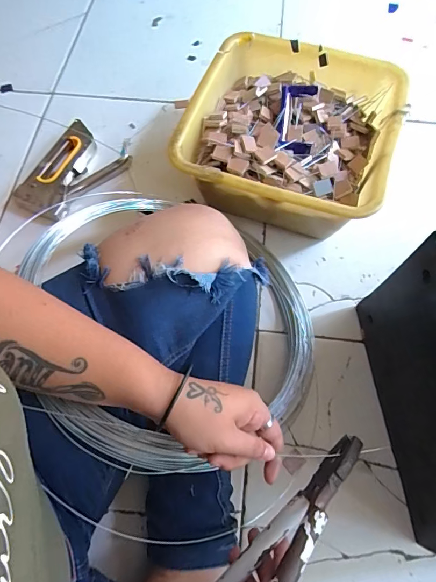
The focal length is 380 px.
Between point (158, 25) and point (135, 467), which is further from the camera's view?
point (158, 25)

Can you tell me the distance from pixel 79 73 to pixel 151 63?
0.460 ft

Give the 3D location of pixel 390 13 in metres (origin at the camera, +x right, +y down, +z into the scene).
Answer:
(0.364, -0.587, 0.784)

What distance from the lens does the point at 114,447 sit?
0.331 meters

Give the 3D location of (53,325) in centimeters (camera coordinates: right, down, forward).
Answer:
(-12.6, 2.6, 29.5)

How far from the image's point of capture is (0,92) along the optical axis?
0.697m

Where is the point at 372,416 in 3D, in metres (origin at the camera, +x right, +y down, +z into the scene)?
(0.194, 0.156, 0.476)

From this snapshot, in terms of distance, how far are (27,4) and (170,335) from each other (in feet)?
2.904

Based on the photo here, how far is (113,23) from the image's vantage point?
773 mm

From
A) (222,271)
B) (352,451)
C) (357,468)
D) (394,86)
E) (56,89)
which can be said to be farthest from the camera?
(56,89)

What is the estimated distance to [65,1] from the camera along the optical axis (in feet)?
2.601

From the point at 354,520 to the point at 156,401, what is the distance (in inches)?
11.79

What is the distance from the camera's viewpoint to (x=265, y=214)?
21.05 inches

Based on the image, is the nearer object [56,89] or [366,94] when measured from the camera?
[366,94]

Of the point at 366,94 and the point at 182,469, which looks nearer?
the point at 182,469

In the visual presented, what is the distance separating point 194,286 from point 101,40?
65.5 cm

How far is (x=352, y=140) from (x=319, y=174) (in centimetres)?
10.0

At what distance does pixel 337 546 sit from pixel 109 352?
341 millimetres

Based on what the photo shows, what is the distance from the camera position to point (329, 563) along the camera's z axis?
41.4 centimetres

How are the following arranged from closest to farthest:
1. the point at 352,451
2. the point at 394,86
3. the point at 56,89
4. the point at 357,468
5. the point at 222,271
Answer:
1. the point at 352,451
2. the point at 222,271
3. the point at 357,468
4. the point at 394,86
5. the point at 56,89

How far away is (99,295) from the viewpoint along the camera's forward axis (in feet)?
1.196

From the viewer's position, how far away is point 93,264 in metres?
0.377

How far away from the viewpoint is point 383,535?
0.426 metres
